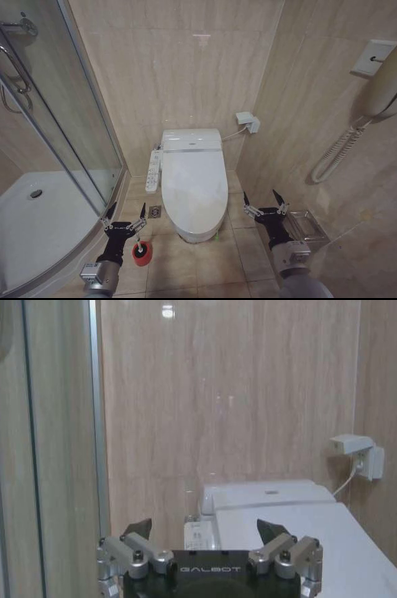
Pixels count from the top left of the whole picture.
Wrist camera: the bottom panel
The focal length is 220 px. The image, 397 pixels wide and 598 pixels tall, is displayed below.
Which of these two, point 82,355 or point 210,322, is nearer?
point 82,355

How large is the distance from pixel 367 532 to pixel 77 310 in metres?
1.332

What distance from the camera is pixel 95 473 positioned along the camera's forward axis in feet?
2.801

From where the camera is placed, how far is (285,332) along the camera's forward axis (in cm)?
92.4

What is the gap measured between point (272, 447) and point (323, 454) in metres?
0.235

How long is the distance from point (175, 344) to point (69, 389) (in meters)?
0.423

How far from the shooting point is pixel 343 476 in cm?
98.6

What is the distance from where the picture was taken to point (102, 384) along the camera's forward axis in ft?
2.878

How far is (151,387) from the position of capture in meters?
0.900

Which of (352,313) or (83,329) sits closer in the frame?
(83,329)

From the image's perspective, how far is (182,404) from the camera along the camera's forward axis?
2.983 ft

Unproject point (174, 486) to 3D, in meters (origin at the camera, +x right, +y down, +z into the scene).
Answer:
(-0.102, 0.120, 0.924)

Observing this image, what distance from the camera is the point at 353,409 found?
971 mm

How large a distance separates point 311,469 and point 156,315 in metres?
0.825

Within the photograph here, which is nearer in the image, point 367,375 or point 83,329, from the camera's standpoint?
point 83,329

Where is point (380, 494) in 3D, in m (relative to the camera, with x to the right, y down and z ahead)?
(0.711, 0.135, 0.853)

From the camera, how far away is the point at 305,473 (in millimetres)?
973
